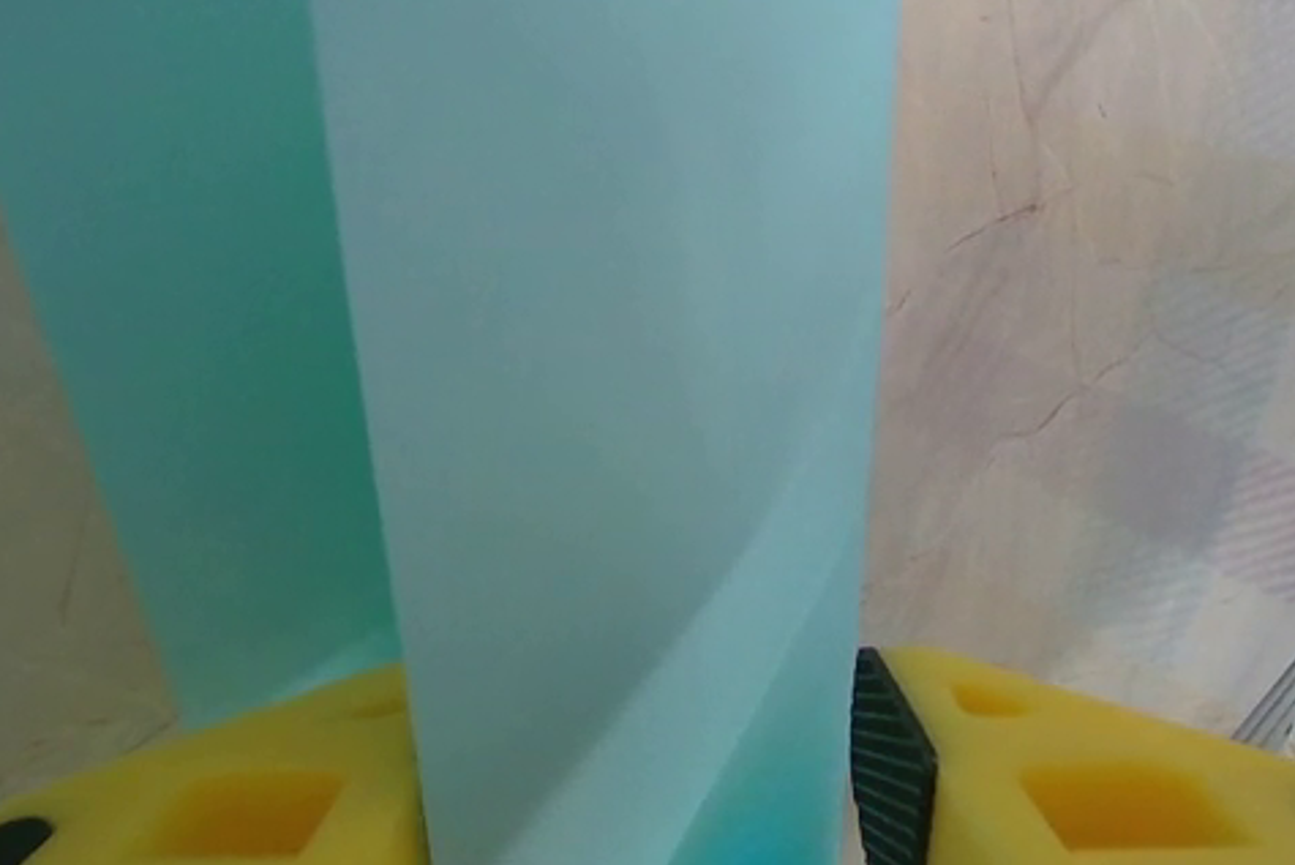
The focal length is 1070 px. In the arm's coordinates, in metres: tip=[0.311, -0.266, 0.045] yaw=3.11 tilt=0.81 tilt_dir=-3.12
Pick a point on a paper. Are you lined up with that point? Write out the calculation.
Paper: pixel (680, 427)
Where the gripper would land, going straight down: (658, 687)
Error right in the picture ≈ 0.003 m
Error up in the picture ≈ 0.025 m
Picture right, in the arm's axes = (cos(yaw), sin(yaw)) = (cos(3.11), sin(3.11)) = (-1.000, 0.032)
Picture up, in the arm's axes = (-sin(yaw), cos(yaw)) = (-0.032, -1.000)
Move = error right × picture right + error up × picture up = 0.003 × (-1.000, 0.032) + 0.025 × (-0.032, -1.000) = (-0.004, -0.025) m
New position = tip + move = (0.311, -0.266) + (-0.004, -0.025) = (0.307, -0.291) m
Distance to move = √((-0.004)² + (-0.025)²) = 0.025 m
Lined up (within 0.02 m)? 0.025 ≥ 0.02, so no
